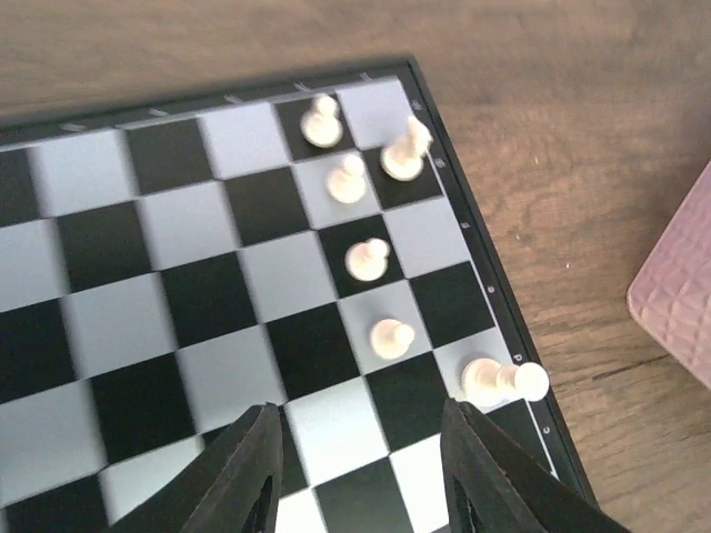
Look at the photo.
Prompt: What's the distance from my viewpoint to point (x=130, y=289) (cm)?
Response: roughly 16.4 cm

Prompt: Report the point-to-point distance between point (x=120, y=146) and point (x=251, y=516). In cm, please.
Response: roughly 15.9 cm

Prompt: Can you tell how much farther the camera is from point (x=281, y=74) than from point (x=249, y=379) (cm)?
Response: roughly 5.5 cm

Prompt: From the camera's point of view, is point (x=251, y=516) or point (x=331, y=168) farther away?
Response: point (x=331, y=168)

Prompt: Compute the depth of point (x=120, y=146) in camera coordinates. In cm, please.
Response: roughly 17.7 cm

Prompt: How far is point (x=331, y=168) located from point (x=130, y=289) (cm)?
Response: roughly 9.6 cm

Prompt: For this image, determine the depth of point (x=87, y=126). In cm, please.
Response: roughly 17.7 cm

